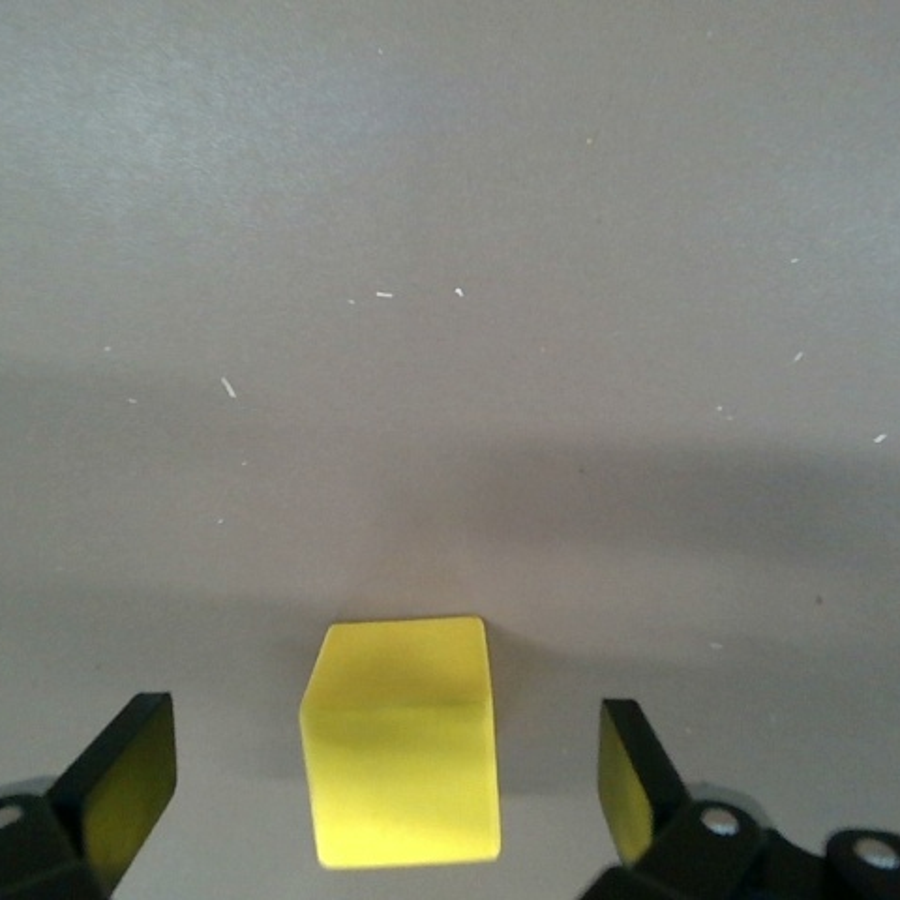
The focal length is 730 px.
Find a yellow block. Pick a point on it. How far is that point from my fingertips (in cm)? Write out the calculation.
Where the fingertips would meet: pixel (393, 717), depth ≈ 16.4 cm
Yellow block: pixel (396, 717), depth ≈ 18.4 cm
Forward = object depth - fingertip depth = 18.4 - 16.4 = 2.0 cm
Right of the fingertips ≈ -0.1 cm
Down from the fingertips ≈ 0.8 cm
Total distance = sqrt(forward^2 + right^2 + down^2) = sqrt(2.0^2 + (-0.1)^2 + 0.8^2) = 2.2 cm
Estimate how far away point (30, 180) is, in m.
0.20
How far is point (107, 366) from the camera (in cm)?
21.2
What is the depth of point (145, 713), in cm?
13.7
